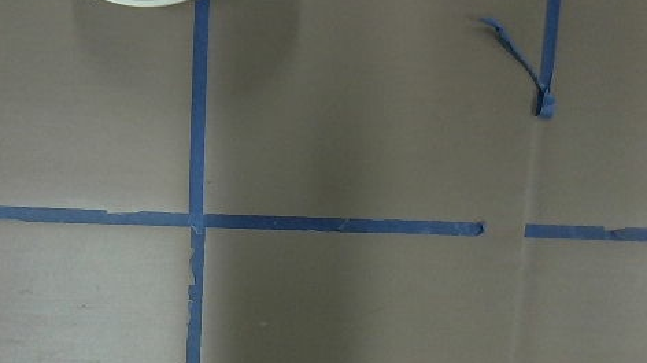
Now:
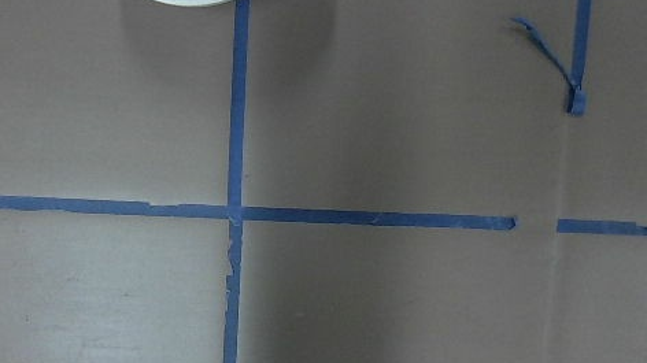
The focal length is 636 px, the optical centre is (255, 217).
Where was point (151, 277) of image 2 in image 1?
[109, 288]
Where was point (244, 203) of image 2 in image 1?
[206, 210]
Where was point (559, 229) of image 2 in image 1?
[527, 234]
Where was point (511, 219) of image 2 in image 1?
[479, 225]
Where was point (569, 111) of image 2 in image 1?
[537, 114]
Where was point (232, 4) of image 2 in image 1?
[191, 4]
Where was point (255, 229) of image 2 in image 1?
[218, 237]
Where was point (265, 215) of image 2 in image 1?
[227, 223]
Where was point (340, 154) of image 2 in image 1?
[305, 159]
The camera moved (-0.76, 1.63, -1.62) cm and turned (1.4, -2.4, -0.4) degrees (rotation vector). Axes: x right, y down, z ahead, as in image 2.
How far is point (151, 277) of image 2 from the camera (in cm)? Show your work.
In image 1: (109, 288)
Lens distortion: small
Without the rotation = (109, 288) rotated by (-1.4, 2.4, 0.4) degrees = (136, 302)
Parallax in y = 302 - 277 = 25 px
Pixels from centre = 302 - 217 = 85 px
Depth = (focal length × move down - pixels from centre × move ahead) / parallax = (636 × 1.63 - 85 × (-1.62)) / 25 = (1036.68 - (-137.7)) / 25 = 1174.38 / 25 = 47.0 cm
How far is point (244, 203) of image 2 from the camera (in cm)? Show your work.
In image 1: (206, 210)
Lens distortion: small
Without the rotation = (206, 210) rotated by (-1.4, 2.4, 0.4) degrees = (233, 225)
Parallax in y = 225 - 203 = 22 px
Pixels from centre = 225 - 217 = 8 px
Depth = (focal length × move down - pixels from centre × move ahead) / parallax = (636 × 1.63 - 8 × (-1.62)) / 22 = (1036.68 - (-12.96)) / 22 = 1049.64 / 22 = 47.7 cm
